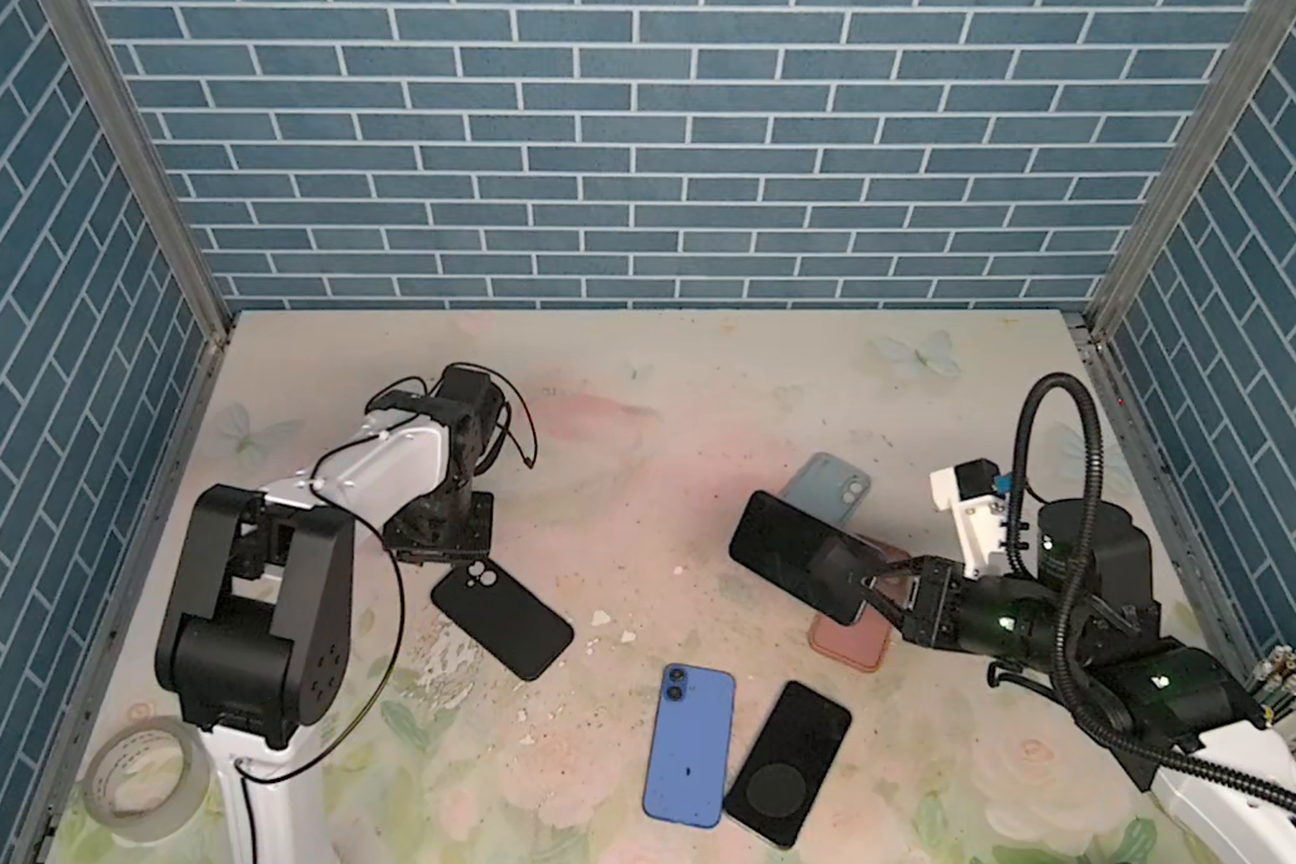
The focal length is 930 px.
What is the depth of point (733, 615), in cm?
96.9
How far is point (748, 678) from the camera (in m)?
0.925
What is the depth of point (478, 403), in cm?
83.8
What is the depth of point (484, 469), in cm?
89.1
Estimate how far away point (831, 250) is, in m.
1.186
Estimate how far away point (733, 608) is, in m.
0.973
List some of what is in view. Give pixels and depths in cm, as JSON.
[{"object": "black smartphone", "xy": [776, 786], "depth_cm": 84.9}]
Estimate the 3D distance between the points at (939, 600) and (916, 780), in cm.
28.3
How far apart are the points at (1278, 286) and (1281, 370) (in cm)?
8.6
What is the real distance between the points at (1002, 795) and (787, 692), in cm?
21.0
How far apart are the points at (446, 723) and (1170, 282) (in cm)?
98.5
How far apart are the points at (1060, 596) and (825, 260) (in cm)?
67.6
